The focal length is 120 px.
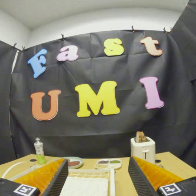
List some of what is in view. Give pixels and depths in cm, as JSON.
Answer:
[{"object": "small bottle", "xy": [38, 151], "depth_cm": 65.7}, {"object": "white dish rack", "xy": [89, 188], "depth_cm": 34.1}, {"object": "toaster", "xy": [143, 147], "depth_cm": 53.9}]

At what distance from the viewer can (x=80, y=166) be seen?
2.023 ft

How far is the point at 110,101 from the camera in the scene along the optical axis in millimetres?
985

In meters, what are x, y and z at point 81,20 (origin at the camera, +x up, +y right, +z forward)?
(1.289, -0.228, 1.414)

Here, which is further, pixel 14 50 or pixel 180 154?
pixel 14 50

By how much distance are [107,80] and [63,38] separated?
811mm

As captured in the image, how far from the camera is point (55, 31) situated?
1.416 meters

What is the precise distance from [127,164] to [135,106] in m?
0.514

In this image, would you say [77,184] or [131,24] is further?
[131,24]

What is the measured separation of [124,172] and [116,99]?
0.641 metres

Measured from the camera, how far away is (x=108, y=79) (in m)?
1.039

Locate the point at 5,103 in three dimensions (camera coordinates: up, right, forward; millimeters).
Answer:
(-33, -922, 971)

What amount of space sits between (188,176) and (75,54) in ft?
4.385

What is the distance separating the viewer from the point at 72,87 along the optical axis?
104.6 centimetres

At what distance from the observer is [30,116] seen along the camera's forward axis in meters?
1.014

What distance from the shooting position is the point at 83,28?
1.331 metres

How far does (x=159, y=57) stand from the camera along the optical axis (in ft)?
3.371

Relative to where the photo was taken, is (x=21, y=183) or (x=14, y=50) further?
(x=14, y=50)
